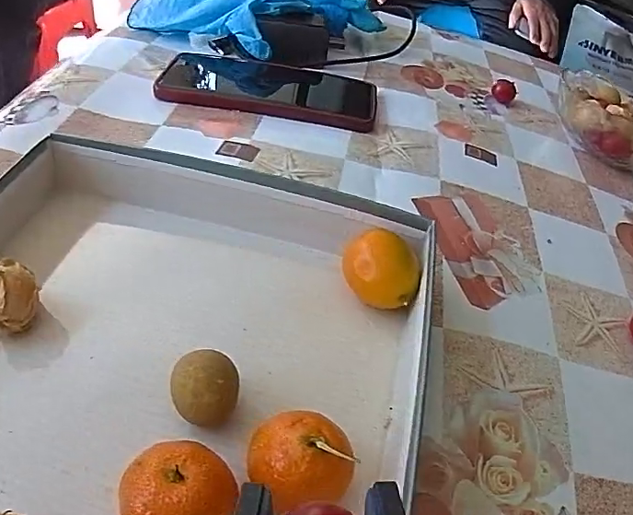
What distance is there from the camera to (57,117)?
34.7 cm

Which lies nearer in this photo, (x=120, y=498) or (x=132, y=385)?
(x=120, y=498)

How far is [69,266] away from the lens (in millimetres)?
250

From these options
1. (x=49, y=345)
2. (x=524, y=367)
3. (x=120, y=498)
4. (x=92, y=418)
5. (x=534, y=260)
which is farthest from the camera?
(x=534, y=260)

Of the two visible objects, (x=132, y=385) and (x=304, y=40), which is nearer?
(x=132, y=385)

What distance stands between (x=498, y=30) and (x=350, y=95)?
900 mm

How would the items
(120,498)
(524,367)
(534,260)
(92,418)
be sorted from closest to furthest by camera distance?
(120,498) → (92,418) → (524,367) → (534,260)

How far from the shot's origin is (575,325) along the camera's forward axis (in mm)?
284

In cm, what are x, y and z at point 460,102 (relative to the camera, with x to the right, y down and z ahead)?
(12.3, -13.7, 46.9)

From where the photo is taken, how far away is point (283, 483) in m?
0.163

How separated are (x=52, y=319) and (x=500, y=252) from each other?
239 millimetres

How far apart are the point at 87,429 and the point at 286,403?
0.254 feet

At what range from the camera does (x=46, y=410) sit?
19.1 centimetres

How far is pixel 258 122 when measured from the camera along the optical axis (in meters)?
0.383

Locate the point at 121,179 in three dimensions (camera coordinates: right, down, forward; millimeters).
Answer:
(-101, -43, 284)

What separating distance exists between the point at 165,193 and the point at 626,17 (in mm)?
1814

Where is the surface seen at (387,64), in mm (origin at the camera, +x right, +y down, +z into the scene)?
(65, -180, 503)

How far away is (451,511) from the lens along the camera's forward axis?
19.1 cm

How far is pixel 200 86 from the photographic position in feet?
1.295

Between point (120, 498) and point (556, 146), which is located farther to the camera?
point (556, 146)

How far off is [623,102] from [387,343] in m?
0.403

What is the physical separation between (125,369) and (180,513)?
3.26 inches

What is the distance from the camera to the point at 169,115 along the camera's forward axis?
0.375 m
